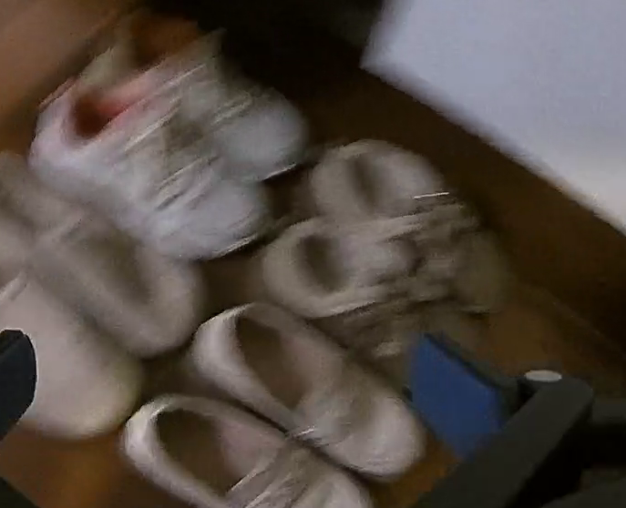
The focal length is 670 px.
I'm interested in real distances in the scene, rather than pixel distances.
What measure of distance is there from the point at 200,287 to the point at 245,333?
0.10 metres

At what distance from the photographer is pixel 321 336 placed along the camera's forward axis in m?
0.64

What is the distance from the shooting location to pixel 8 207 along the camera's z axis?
25.46 inches

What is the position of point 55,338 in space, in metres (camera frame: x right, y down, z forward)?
(-0.225, 0.078, 0.571)

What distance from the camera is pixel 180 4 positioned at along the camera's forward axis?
2.714ft

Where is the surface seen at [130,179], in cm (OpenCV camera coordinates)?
(-17.4, -7.0, 63.6)

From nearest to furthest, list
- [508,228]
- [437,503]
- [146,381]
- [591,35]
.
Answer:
1. [437,503]
2. [591,35]
3. [146,381]
4. [508,228]

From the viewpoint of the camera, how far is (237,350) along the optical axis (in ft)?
1.97

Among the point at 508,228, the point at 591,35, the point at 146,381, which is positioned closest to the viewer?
the point at 591,35

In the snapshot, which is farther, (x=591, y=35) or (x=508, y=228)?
(x=508, y=228)

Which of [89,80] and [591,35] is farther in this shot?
[89,80]

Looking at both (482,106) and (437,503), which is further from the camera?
(482,106)

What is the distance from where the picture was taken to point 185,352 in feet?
2.14

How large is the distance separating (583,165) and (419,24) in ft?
0.69

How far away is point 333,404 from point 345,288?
0.11 metres

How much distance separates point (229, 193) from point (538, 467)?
61.6 cm

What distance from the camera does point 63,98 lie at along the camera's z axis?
63.8 centimetres

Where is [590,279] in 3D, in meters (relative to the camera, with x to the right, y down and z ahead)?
(0.340, 0.037, 0.789)

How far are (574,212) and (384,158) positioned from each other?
28.8cm

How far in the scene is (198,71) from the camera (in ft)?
2.20

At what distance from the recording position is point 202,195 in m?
0.66

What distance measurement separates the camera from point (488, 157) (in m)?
0.82

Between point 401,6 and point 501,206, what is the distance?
11.85 inches
